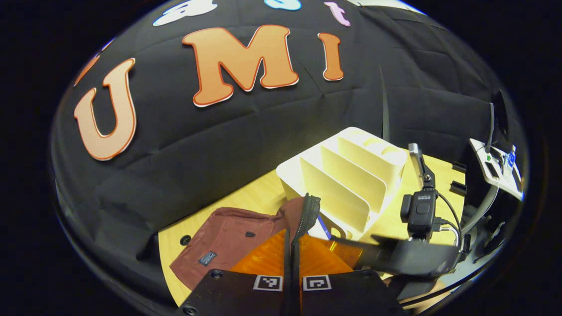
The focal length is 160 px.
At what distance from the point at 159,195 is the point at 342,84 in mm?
974

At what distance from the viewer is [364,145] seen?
520mm

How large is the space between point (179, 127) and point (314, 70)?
23.14 inches

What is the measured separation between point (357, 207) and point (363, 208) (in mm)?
19

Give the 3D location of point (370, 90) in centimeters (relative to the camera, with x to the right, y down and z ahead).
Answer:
(54.8, -49.4, 80.0)

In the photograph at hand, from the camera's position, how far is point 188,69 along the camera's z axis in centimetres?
34.3

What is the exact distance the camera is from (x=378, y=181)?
347mm

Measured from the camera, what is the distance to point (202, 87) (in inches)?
15.45

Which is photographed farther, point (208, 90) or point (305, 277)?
point (208, 90)

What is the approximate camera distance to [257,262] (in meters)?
0.079

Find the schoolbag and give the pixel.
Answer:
[227, 236]

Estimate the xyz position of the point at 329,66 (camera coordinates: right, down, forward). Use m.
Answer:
(0.219, -0.494, 0.614)

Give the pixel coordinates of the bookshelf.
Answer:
(347,176)

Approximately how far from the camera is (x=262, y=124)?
22.29 inches

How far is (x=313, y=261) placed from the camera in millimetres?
80

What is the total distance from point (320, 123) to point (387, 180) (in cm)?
43.6

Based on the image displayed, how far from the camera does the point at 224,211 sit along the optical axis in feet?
1.517

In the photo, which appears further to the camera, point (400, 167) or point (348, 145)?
point (348, 145)

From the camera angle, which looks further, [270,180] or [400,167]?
[270,180]
